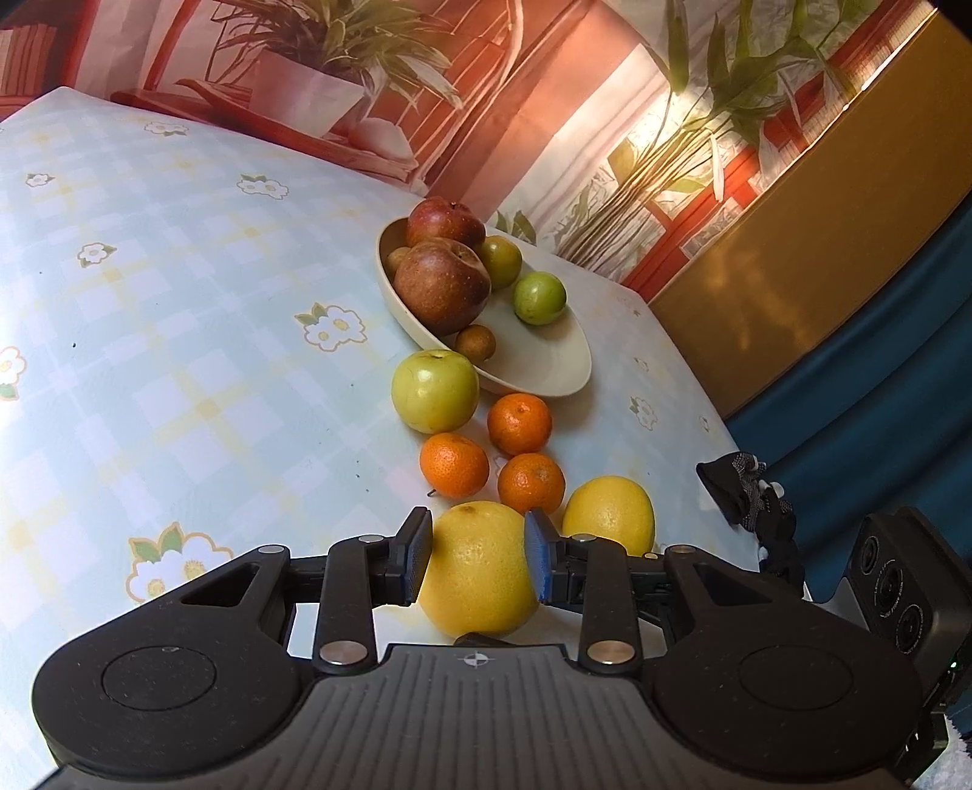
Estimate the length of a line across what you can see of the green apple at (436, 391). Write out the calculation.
Real size: about 4.6 cm
Edge pixels: (391, 391), (479, 391)
Size in the image = 479 - 391 = 88 px
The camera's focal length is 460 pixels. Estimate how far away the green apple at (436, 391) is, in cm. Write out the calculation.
Distance = focal length * real size / size in the image = 460 * 4.6 / 88 = 24.0 cm
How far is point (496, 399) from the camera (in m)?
0.310
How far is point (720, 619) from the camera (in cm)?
6.2
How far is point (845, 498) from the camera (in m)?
0.588
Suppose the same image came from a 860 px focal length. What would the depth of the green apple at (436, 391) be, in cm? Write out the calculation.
Distance = focal length * real size / size in the image = 860 * 4.6 / 88 = 45.0 cm
